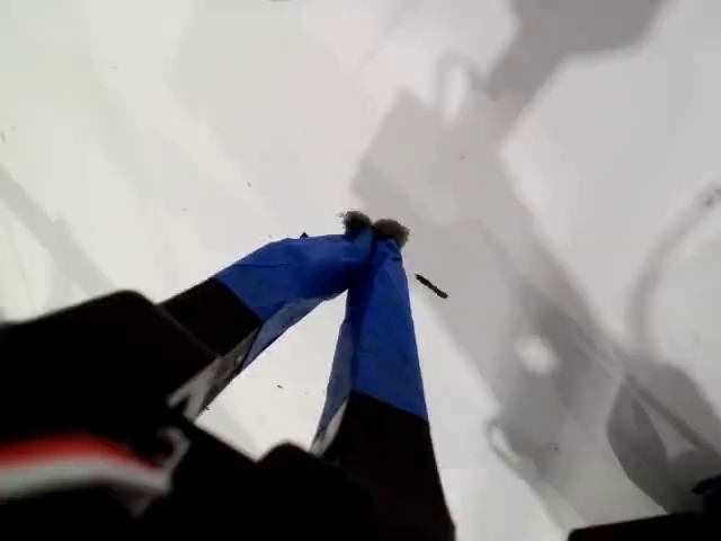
Range to the spot at column 633, row 479? Round it.
20 cm
What's the distance from my viewpoint to the spot at column 19, row 35? Round it.
33 cm
Estimate how far from the lens the spot at column 345, row 83 is. Round it.
22 cm
What's the z-distance of the spot at column 484, row 469 from the camera? Round it.
24 cm
Find the distance between the spot at column 577, row 158 and the camera. Round it.
18 cm
